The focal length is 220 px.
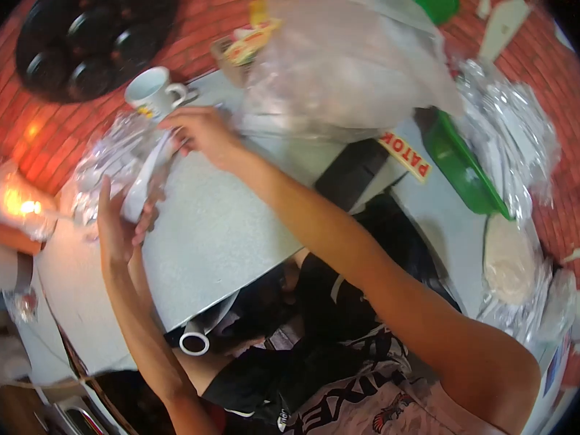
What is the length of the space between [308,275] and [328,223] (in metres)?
0.247

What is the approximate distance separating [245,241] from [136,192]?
7.66 inches

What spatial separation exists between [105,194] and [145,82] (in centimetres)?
21.6

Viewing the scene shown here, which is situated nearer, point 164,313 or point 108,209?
point 108,209

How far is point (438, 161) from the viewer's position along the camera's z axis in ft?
1.285

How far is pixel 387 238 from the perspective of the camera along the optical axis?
66.8 centimetres

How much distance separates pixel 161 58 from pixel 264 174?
1.116ft

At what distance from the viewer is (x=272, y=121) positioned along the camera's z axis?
30.1 centimetres

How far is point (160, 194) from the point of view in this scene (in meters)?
0.342

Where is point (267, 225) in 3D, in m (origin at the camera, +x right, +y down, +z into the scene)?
(-0.036, 0.013, 0.356)

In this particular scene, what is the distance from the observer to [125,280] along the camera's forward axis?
0.252 meters

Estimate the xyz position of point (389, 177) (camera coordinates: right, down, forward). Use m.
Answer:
(0.189, -0.077, 0.386)

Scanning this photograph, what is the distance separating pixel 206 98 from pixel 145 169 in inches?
9.18

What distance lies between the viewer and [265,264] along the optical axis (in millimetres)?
342

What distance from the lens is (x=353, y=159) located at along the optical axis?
468 millimetres

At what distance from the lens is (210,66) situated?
393 mm

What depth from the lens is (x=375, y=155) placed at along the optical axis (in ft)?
1.544

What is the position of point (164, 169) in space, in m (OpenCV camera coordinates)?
(-0.226, -0.088, 0.352)

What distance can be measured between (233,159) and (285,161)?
11.2 cm

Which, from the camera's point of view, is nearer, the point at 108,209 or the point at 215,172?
the point at 108,209
